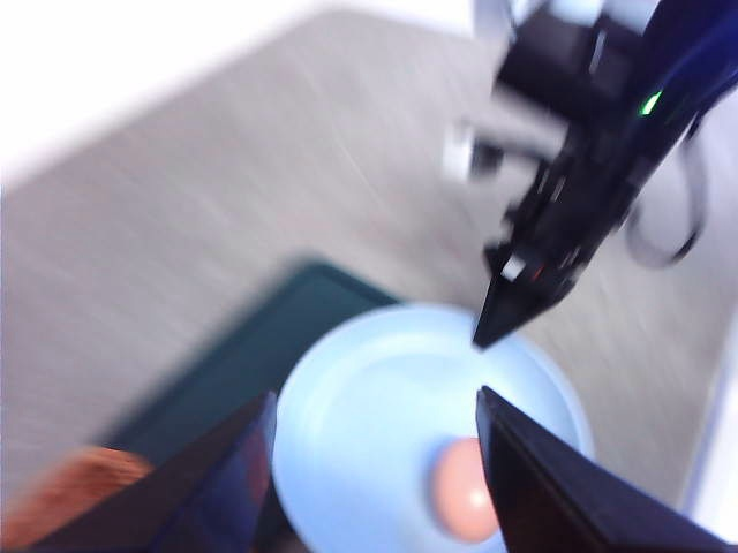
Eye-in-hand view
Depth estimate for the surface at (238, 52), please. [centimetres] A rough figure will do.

85 cm.

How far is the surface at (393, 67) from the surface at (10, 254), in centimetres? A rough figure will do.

56 cm.

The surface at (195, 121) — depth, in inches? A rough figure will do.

28 in.

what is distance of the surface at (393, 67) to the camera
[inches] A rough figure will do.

32 in.

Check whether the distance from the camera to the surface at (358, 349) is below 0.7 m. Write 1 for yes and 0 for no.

1

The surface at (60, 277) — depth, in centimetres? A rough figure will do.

53 cm.

